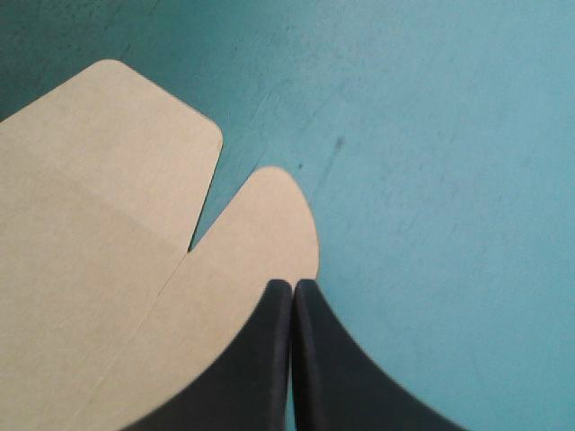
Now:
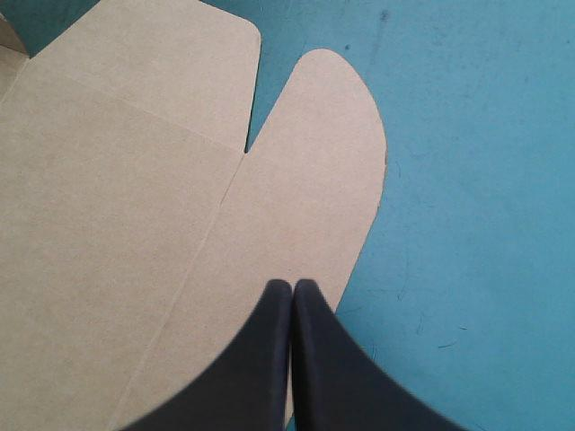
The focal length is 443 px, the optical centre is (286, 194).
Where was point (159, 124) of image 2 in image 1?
[112, 210]
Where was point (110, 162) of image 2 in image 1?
[60, 241]
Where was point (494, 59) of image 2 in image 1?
[429, 204]
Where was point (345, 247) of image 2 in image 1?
hidden
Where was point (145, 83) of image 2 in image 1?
[106, 166]
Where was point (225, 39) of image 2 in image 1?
[190, 135]
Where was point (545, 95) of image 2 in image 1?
[466, 247]
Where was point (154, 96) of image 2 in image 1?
[112, 181]
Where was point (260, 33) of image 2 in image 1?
[223, 137]
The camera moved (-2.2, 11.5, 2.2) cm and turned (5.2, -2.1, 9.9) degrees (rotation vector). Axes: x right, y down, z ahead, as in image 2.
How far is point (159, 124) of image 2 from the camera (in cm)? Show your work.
Same point in image 1: (112, 210)
Lens distortion: small
With the camera's turn undone = (112, 210) rotated by (-5.2, 2.1, -9.9) degrees = (137, 278)
Parallax in y = 278 - 124 = 154 px
Pixels from centre = 278 - 194 = 84 px
Depth = (focal length * move down - pixels from centre * move ahead) / parallax = (443 * 11.5 - 84 * 2.2) / 154 = (5094.5 - 184.8) / 154 = 4909.7 / 154 = 31.9 cm
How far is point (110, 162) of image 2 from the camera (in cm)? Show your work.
Same point in image 1: (60, 241)
Lens distortion: small
With the camera's turn undone = (60, 241) rotated by (-5.2, 2.1, -9.9) degrees = (91, 318)
Parallax in y = 318 - 162 = 156 px
Pixels from centre = 318 - 194 = 124 px
Depth = (focal length * move down - pixels from centre * move ahead) / parallax = (443 * 11.5 - 124 * 2.2) / 156 = (5094.5 - 272.8) / 156 = 4821.7 / 156 = 30.9 cm
